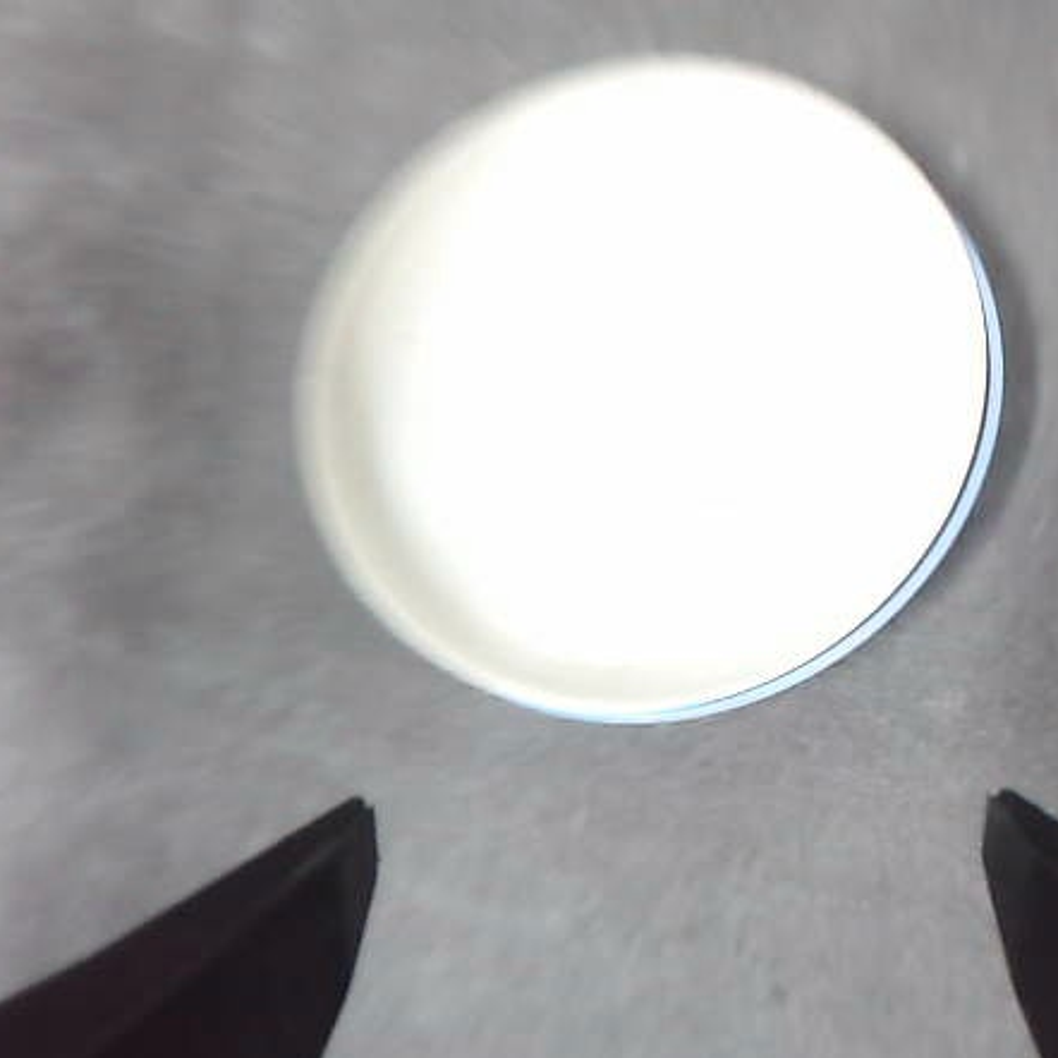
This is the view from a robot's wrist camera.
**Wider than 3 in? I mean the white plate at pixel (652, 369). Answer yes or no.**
Yes.

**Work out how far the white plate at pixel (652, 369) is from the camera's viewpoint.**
The camera is 13.8 in from the white plate at pixel (652, 369).

